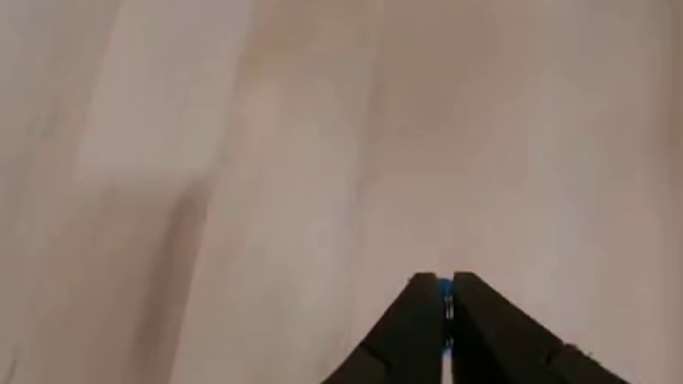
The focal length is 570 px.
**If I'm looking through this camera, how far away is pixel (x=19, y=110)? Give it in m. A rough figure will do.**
0.18

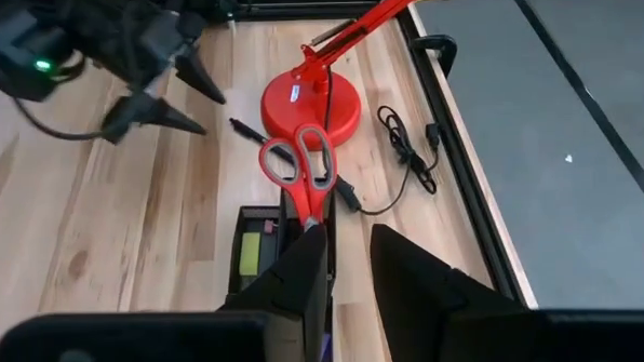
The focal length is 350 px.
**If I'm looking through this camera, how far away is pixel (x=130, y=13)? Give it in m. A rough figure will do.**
0.35

